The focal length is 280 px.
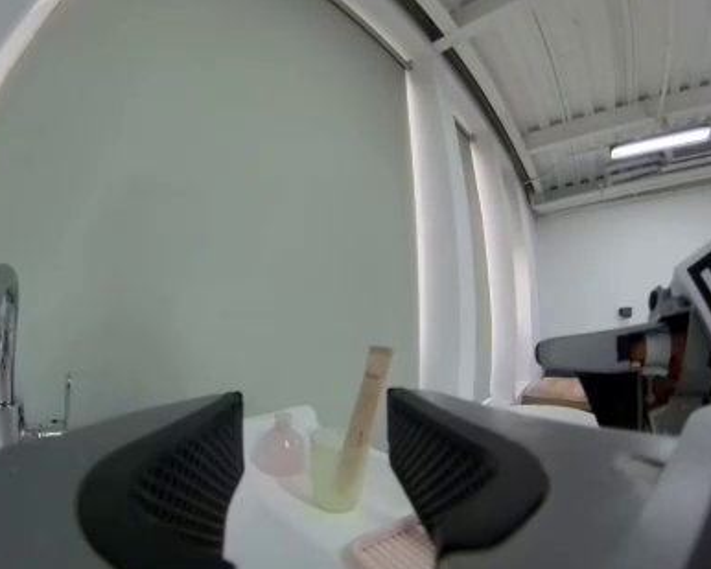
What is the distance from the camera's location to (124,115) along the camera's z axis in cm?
40.5

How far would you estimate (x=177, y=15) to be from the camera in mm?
466

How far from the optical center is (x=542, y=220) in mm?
3202

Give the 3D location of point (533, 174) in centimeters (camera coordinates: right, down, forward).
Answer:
(214.5, -125.4, 294.4)

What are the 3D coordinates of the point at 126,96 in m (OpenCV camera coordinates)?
(-0.494, -0.415, 0.403)

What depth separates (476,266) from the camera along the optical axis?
6.104 feet

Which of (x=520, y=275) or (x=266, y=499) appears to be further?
(x=520, y=275)

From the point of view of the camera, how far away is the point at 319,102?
876 millimetres

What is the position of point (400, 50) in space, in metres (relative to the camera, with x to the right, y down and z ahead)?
(0.329, -1.418, 1.383)

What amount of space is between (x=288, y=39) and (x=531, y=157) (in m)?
2.94

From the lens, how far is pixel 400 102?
1.38m

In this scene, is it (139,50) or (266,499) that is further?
(139,50)

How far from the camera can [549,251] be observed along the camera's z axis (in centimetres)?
309.6

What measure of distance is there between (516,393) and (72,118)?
271.5cm

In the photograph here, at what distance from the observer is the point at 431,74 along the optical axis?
138.8 cm

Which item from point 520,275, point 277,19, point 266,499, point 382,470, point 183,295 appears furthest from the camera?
point 520,275

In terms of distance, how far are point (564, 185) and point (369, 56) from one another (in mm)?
3296

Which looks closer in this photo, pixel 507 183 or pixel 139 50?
pixel 139 50

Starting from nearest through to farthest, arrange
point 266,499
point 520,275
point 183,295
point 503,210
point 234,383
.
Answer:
1. point 266,499
2. point 183,295
3. point 234,383
4. point 503,210
5. point 520,275

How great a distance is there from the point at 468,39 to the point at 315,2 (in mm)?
1184

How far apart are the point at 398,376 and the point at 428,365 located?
0.22m

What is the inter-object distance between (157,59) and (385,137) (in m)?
0.99

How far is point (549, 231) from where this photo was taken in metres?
3.13
